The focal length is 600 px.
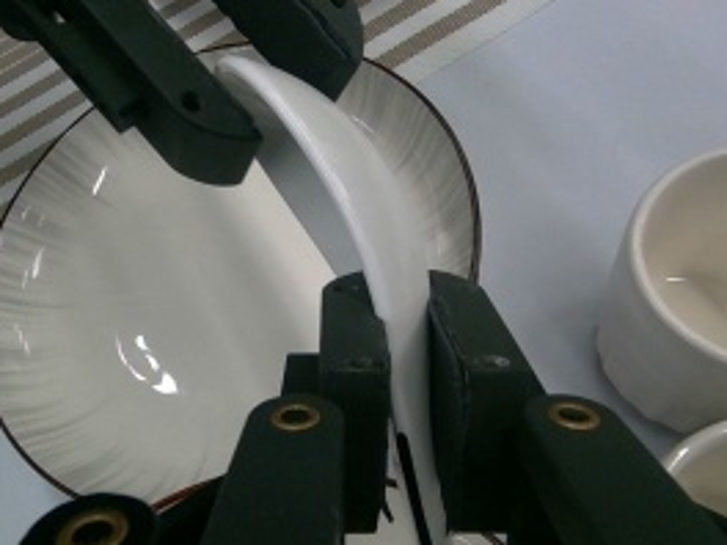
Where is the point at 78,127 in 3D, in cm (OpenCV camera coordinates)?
(-11.6, -5.9, 24.1)

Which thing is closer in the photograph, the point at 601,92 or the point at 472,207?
the point at 472,207

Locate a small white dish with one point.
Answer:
(345, 191)

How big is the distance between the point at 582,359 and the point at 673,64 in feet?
0.44

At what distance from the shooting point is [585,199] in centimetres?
22.9

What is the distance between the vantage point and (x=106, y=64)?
0.09 metres

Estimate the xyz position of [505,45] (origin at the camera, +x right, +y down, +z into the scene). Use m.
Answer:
(0.063, -0.101, 0.270)

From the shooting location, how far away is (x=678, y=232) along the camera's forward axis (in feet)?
0.57

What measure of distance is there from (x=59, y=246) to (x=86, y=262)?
0.01 metres

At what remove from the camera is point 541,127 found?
24.7 centimetres

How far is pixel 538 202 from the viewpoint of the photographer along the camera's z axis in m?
0.23

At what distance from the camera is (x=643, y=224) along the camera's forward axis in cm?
14.8

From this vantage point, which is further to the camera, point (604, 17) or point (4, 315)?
point (604, 17)

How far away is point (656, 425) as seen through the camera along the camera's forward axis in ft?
0.60

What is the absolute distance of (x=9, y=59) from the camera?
0.33 m

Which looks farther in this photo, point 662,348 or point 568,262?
point 568,262

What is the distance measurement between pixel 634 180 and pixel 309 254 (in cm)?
12.6

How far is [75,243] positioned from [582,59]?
22.6 centimetres
